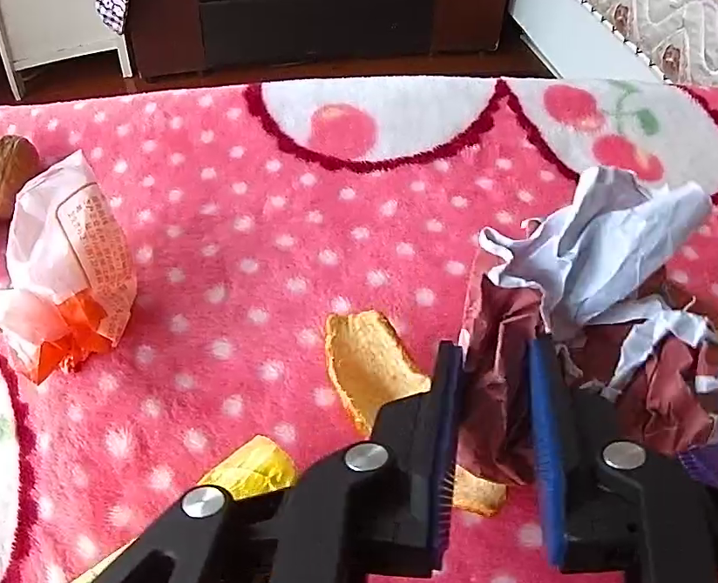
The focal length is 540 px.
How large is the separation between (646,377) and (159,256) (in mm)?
168

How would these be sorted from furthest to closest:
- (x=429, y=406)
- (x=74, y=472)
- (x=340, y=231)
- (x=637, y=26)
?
(x=637, y=26) → (x=340, y=231) → (x=74, y=472) → (x=429, y=406)

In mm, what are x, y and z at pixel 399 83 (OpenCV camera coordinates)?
(17, -98, 241)

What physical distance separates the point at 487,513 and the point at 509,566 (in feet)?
0.06

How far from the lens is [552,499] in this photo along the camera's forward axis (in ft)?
0.24

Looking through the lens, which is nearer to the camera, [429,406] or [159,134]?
[429,406]

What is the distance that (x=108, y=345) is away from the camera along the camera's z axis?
160mm

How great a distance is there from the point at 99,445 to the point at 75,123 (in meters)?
0.16

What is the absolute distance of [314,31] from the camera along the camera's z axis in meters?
1.10

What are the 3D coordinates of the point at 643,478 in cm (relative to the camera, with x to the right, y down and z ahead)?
(4.0, 2.9, 6.8)

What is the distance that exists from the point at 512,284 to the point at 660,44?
75.7cm

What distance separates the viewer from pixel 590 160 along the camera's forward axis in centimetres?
22.1

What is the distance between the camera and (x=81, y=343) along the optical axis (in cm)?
15.5

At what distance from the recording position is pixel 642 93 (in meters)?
0.24

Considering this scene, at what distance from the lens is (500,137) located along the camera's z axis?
0.745 ft

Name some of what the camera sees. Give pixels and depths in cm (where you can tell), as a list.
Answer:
- white bag (66, 253): 14.7 cm
- bench (284, 244): 19.6 cm
- paper wad (598, 253): 10.9 cm
- yellow wrapper (249, 471)
- peel (367, 366): 15.0 cm

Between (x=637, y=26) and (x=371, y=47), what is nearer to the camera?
(x=637, y=26)

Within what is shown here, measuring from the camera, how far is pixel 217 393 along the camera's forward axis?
0.530 feet
